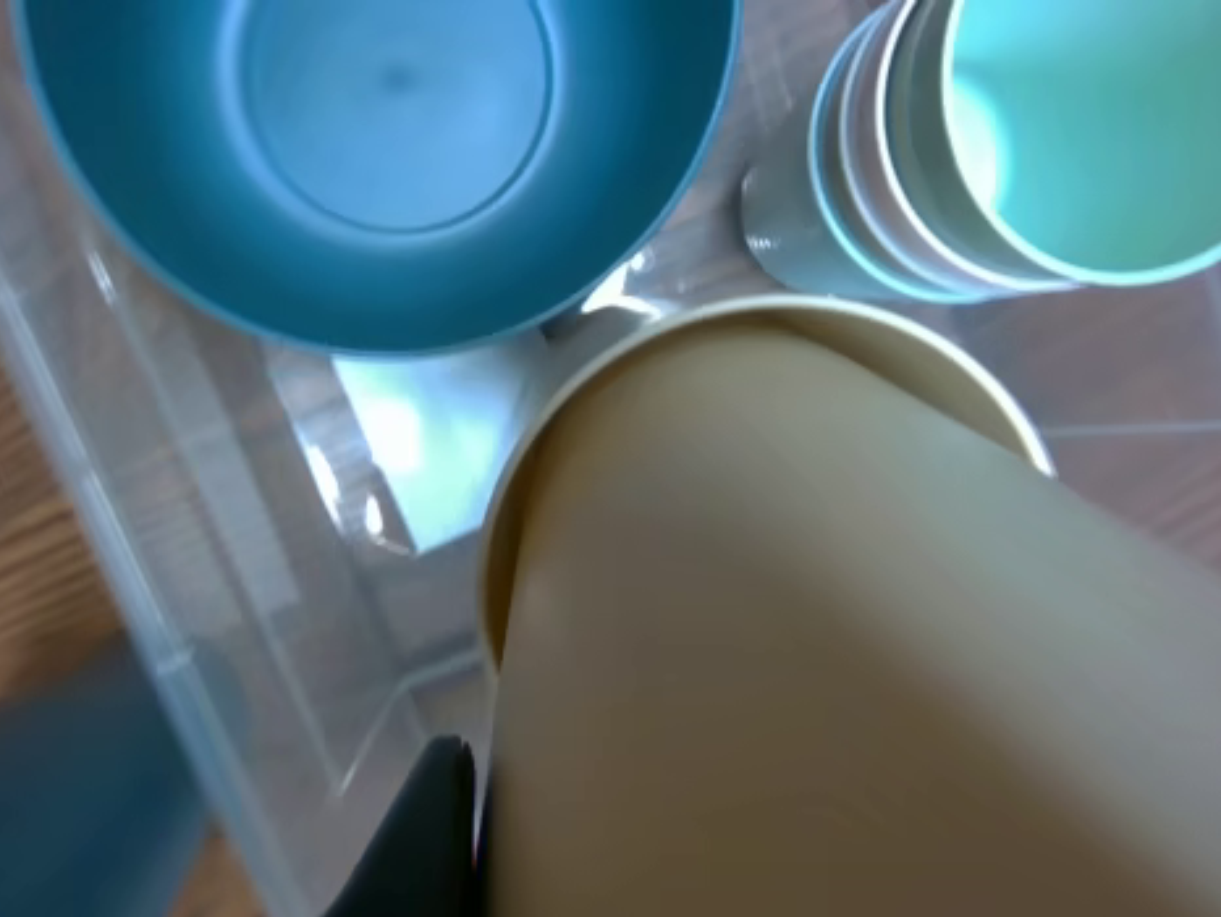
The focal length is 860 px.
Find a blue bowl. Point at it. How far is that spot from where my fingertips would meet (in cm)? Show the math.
Where the fingertips would meet: pixel (487, 776), depth ~ 9.5 cm
Blue bowl: pixel (378, 168), depth ~ 26.3 cm
Ahead = object depth - fingertip depth = 26.3 - 9.5 = 16.8 cm
Right of the fingertips ~ -3.5 cm
Down from the fingertips ~ -12.8 cm
Straight-line distance = sqrt(ahead**2 + right**2 + down**2) = sqrt(16.8**2 + (-3.5)**2 + (-12.8)**2) = 21.4 cm
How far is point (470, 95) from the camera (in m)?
0.26
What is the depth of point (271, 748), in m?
0.20
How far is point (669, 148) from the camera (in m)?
0.22
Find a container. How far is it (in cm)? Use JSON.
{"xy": [279, 470], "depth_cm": 30.4}
